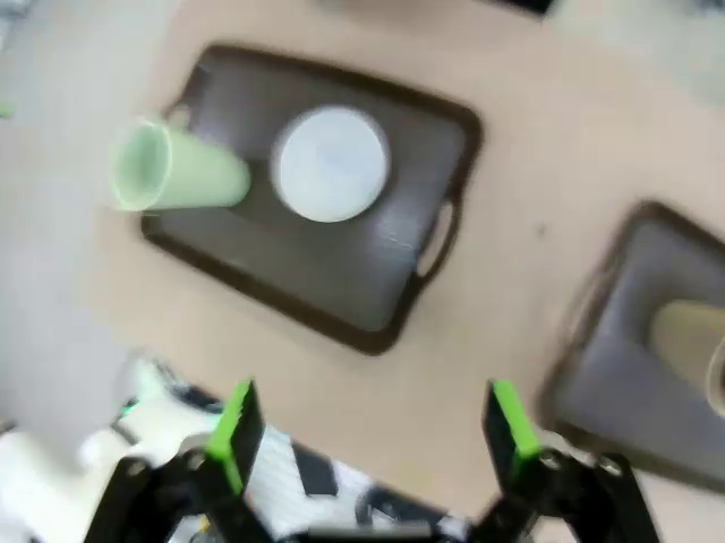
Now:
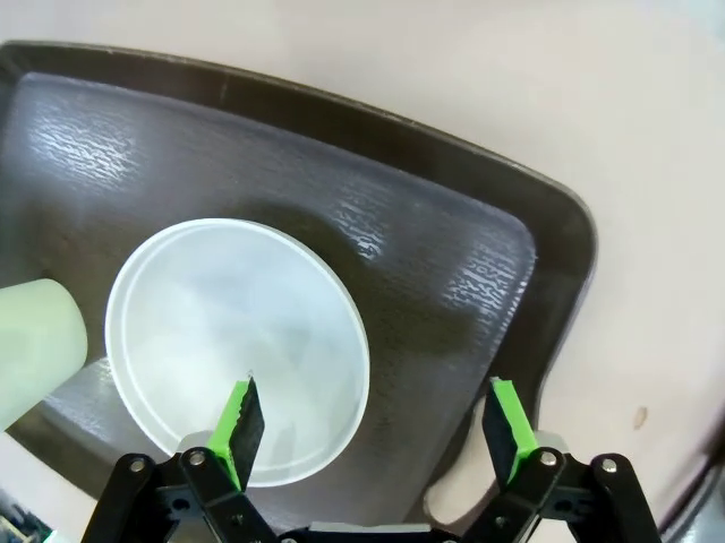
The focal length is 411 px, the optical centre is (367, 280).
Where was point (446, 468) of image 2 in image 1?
[426, 248]
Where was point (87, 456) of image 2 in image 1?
[222, 265]
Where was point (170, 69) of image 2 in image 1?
[308, 64]
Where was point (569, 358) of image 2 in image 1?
[487, 191]
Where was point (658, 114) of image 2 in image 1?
[530, 76]
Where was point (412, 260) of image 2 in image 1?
[408, 142]
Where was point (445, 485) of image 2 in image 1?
[427, 263]
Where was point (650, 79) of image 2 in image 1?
[526, 61]
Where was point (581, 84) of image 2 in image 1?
[486, 67]
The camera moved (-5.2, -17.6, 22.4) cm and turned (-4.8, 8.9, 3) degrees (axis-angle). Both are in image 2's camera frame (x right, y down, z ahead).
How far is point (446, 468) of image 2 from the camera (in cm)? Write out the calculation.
Same point in image 1: (426, 248)
Lens distortion: too large to triangulate
Depth ≈ 20.9 cm
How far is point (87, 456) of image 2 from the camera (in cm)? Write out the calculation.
Same point in image 1: (222, 265)
Lens distortion: too large to triangulate
Depth ≈ 23.2 cm
